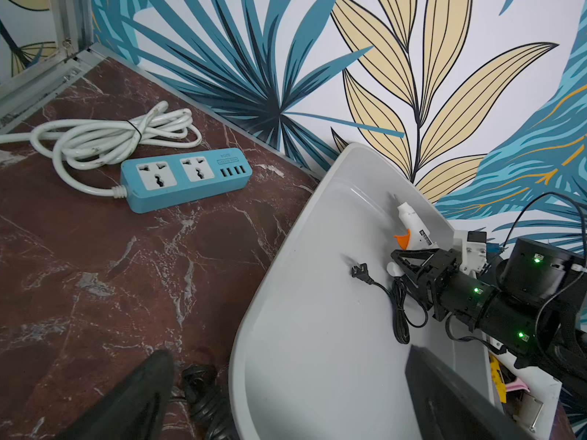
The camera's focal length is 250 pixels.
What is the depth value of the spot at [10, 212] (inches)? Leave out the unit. 8.8
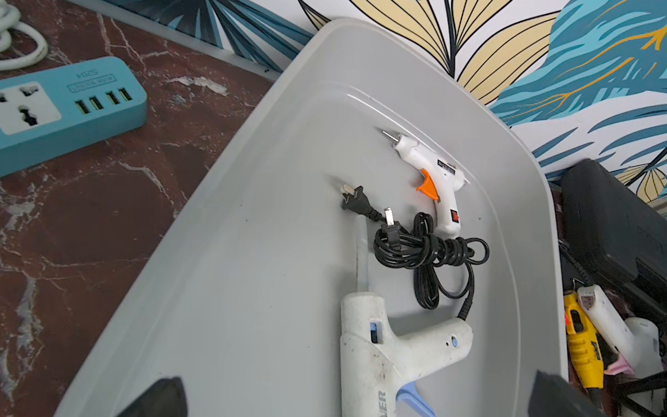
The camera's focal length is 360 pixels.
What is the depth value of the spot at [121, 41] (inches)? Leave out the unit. 14.0
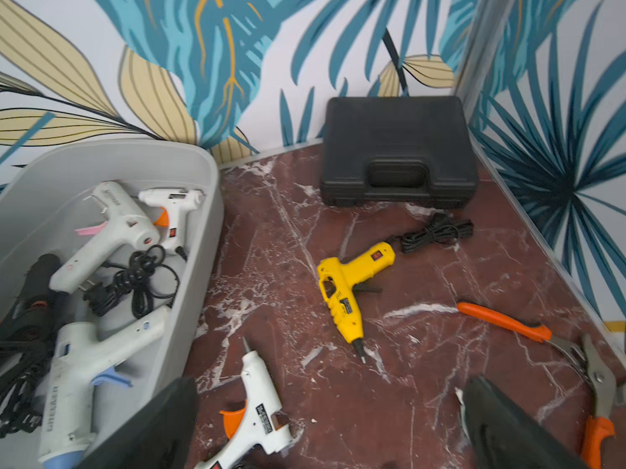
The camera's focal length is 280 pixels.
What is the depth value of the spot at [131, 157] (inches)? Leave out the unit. 19.0
